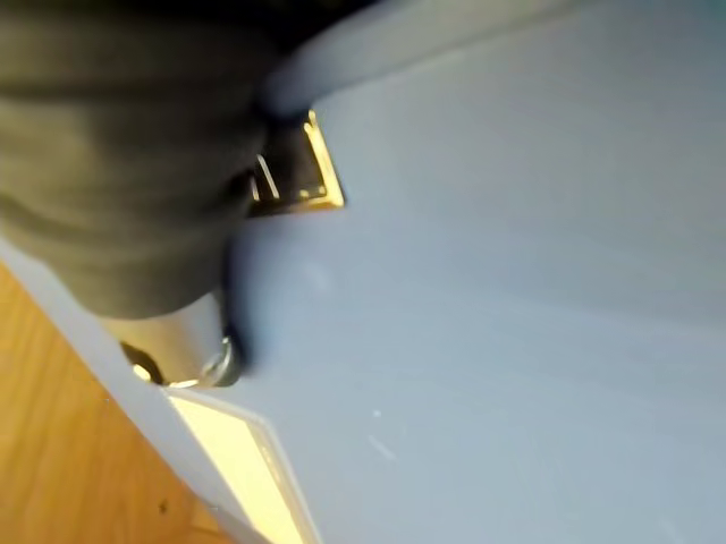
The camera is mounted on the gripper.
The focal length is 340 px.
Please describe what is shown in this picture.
The blurry picture shows a large, flat blue-grey object with a shiny dark fitting and a pale yellow panel, above a wooden surface, with a dark grey rounded object with a metallic end at the left.
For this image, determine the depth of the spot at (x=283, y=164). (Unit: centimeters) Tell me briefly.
The depth of the spot at (x=283, y=164) is 7.9 cm.
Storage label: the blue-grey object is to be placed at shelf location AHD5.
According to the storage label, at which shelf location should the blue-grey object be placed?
Shelf location AHD5.
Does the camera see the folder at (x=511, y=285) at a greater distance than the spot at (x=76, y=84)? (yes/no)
Yes.
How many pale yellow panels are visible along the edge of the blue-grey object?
One panel.
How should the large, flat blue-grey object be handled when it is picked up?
It should be gripped gently and firmly by an edge, taking care not to bend or scratch its surface.
